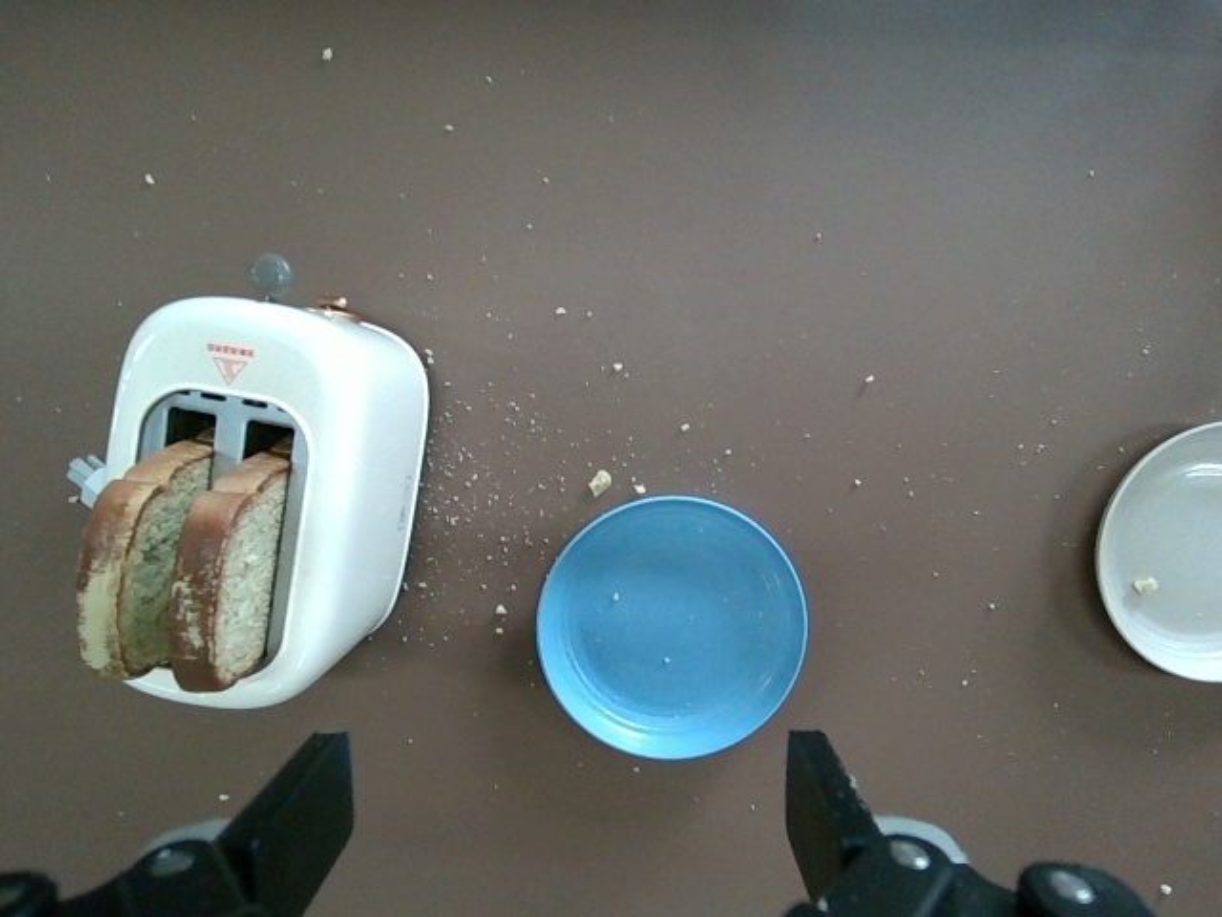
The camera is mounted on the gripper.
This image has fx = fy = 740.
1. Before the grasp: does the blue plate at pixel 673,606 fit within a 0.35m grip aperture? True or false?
True
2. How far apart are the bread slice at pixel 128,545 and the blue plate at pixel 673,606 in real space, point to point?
Roughly 0.353m
